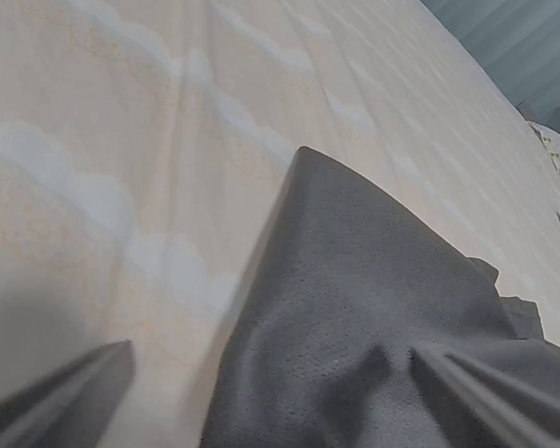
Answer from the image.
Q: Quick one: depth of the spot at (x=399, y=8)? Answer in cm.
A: 58.4
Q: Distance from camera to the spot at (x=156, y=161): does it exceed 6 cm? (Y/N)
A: Y
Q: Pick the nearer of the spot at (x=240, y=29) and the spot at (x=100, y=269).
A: spot at (x=100, y=269)
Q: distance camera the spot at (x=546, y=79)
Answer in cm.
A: 139.6
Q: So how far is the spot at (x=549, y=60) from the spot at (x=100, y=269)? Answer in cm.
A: 200.7
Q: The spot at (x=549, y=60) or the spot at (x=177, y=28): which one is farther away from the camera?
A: spot at (x=549, y=60)
